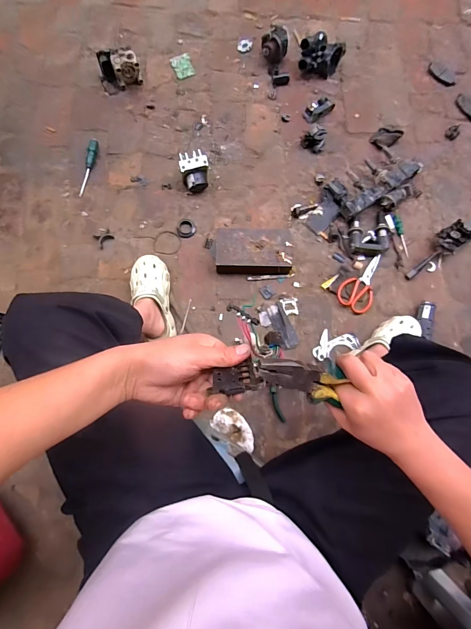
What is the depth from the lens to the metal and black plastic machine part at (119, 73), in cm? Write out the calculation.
Opposite edges: (114, 48), (124, 90)
True size parallel to the image plane ≈ 14.2 cm
Apparent size = √((124 - 114)² + (90 - 48)²) = 43 px
Focal length ≈ 330 px
Distance from the camera = focal length × true size / apparent size = 330 × 14.2 / 43 = 109.0 cm
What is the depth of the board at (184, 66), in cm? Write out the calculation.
Opposite edges: (178, 55), (186, 79)
True size parallel to the image plane ≈ 8.8 cm
Apparent size = √((186 - 178)² + (79 - 55)²) = 25 px
Distance from the camera = focal length × true size / apparent size = 330 × 8.8 / 25 = 116.2 cm
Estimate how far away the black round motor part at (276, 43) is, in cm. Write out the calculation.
Opposite edges: (274, 25), (274, 66)
True size parallel to the image plane ≈ 13.8 cm
Apparent size = 66 - 25 = 41 px
Distance from the camera = focal length × true size / apparent size = 330 × 13.8 / 41 = 111.1 cm
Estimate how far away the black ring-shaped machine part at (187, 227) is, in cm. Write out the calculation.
Opposite edges: (176, 229), (196, 229)
True size parallel to the image plane ≈ 6.1 cm
Apparent size = 196 - 176 = 20 px
Distance from the camera = focal length × true size / apparent size = 330 × 6.1 / 20 = 100.6 cm
